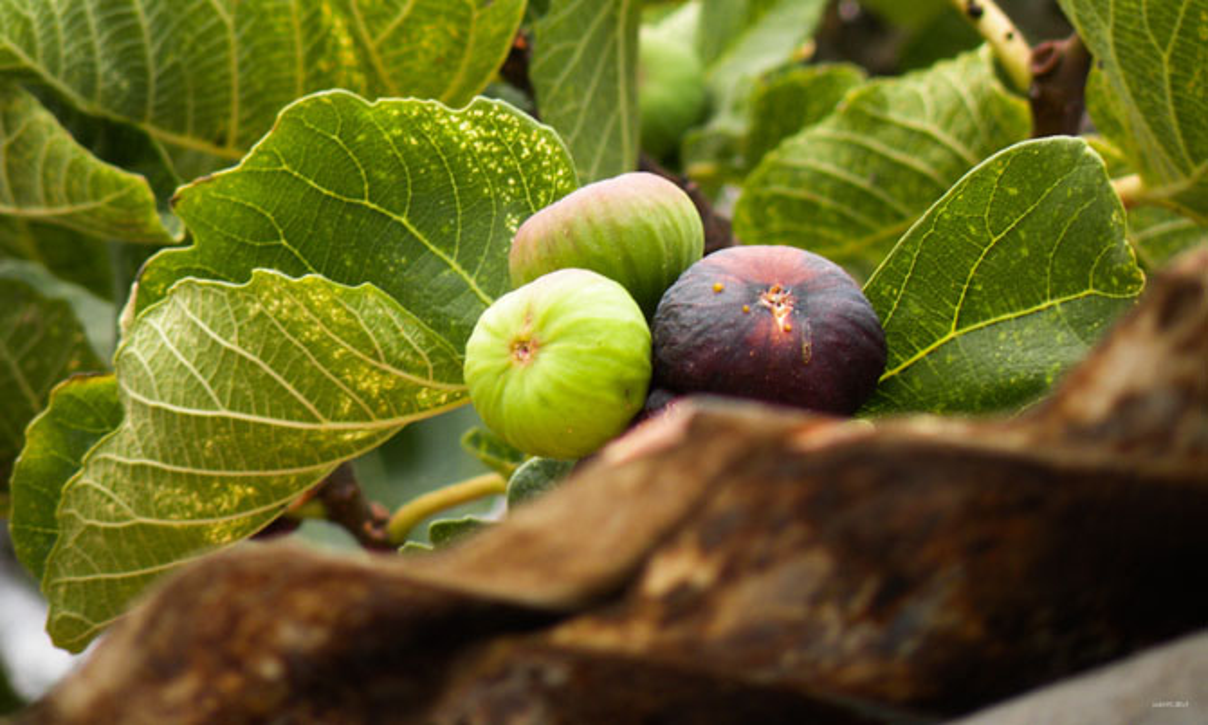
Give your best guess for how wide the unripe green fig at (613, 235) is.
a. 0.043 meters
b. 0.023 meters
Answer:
a
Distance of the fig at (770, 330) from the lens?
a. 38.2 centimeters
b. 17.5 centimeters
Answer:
a
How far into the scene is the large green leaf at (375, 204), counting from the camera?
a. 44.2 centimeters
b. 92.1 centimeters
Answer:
a
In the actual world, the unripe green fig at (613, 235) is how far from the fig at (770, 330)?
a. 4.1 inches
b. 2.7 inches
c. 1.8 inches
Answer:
c
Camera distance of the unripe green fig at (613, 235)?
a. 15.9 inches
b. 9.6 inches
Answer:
a
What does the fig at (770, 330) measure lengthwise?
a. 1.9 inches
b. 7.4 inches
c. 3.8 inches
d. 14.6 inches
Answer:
a
